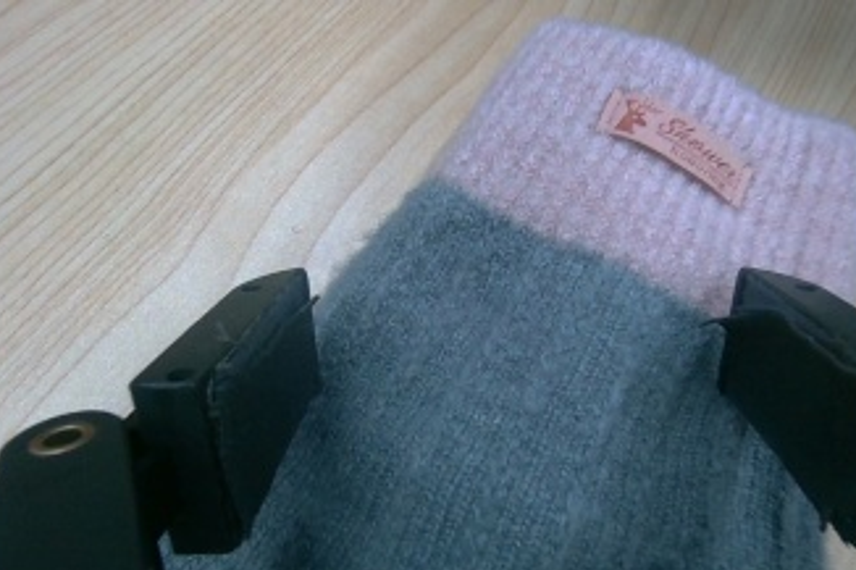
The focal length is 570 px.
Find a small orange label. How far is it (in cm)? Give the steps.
Position in the image: (642, 119)
Endpoints: (607, 101), (748, 182)
Apparent span = √((748 - 607)² + (182 - 101)²) = 163 px
True span ≈ 3.1 cm
Depth = focal length · true span / apparent span = 570 · 3.1 / 163 = 10.8 cm
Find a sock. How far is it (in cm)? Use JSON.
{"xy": [531, 482], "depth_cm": 8.3}
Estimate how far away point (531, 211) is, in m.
0.104
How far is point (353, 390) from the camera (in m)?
0.091
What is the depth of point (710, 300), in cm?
9.5
